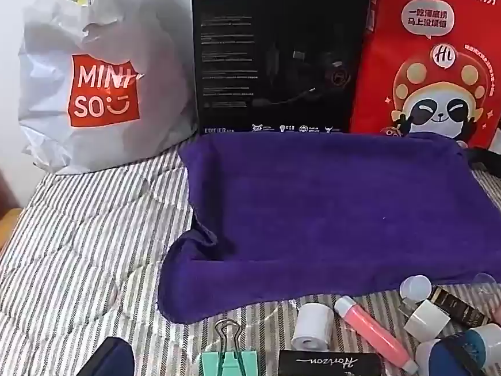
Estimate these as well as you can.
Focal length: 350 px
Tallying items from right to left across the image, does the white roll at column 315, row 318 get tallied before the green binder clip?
yes

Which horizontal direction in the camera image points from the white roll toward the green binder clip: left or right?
left

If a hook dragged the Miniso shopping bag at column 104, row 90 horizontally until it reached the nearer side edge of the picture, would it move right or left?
left

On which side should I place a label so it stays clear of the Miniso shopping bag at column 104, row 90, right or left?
right

